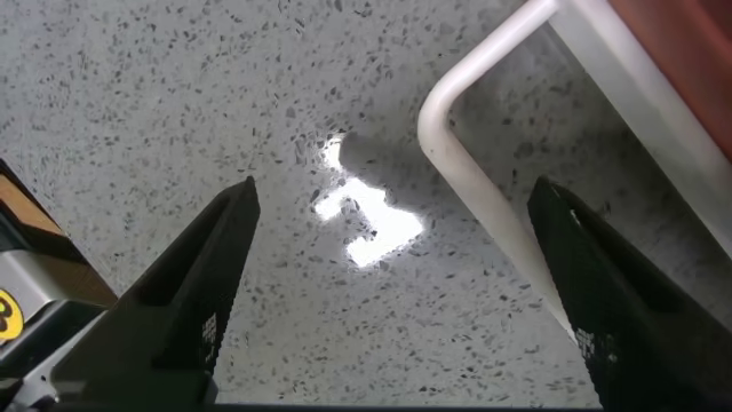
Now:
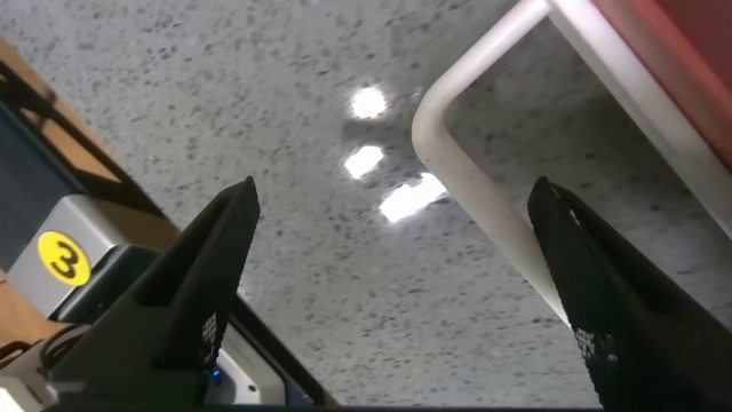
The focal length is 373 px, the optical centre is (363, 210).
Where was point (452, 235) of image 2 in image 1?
[350, 310]
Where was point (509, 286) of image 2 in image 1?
[399, 357]
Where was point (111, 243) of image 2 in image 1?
[48, 297]
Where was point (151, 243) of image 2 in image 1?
[91, 297]
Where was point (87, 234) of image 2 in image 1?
[25, 288]
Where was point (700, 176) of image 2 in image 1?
[532, 275]
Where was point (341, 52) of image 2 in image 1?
[256, 155]
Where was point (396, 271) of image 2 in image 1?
[305, 340]
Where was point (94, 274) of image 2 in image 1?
[27, 327]
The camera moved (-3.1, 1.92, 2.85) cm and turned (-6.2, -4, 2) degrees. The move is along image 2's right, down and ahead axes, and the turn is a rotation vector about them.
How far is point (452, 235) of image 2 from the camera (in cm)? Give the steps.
Match in image 1: (350, 310)
Lens distortion: small
With the camera's turn undone = (350, 310) rotated by (6.2, 4, -2) degrees = (379, 268)
Disparity in x = 379 - 452 = -73 px
Pixels from centre = 379 - 363 = 16 px
Depth = (focal length * move right - pixels from centre * move ahead) / disparity = (373 * (-3.1) - 16 * 2.85) / (-73) = (-1156.3 - 45.6) / (-73) = -1201.9 / (-73) = 16.5 cm
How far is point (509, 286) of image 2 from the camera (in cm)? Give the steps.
Match in image 1: (399, 357)
Lens distortion: small
With the camera's turn undone = (399, 357) rotated by (6.2, 4, -2) degrees = (428, 312)
Disparity in x = 428 - 509 = -81 px
Pixels from centre = 428 - 363 = 65 px
Depth = (focal length * move right - pixels from centre * move ahead) / disparity = (373 * (-3.1) - 65 * 2.85) / (-81) = (-1156.3 - 185.25) / (-81) = -1341.55 / (-81) = 16.6 cm
